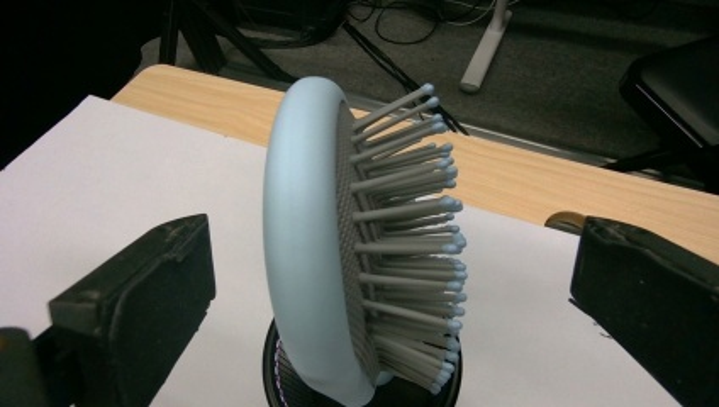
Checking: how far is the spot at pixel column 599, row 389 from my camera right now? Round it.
23 cm
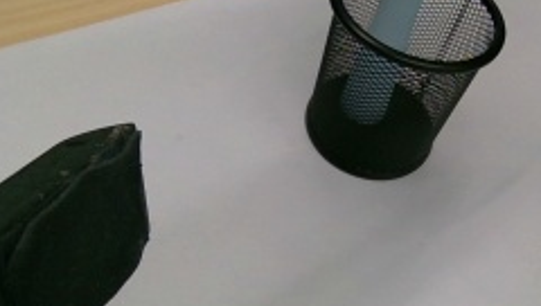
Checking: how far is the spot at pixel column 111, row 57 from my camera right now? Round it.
33 cm
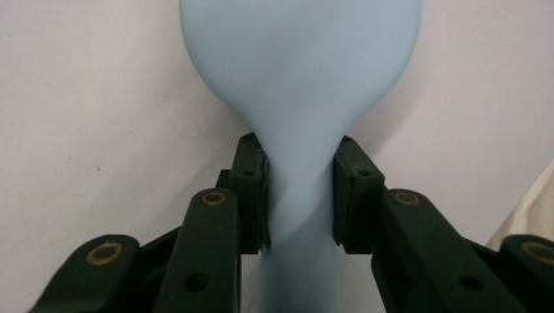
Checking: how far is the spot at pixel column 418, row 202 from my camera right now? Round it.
7 cm
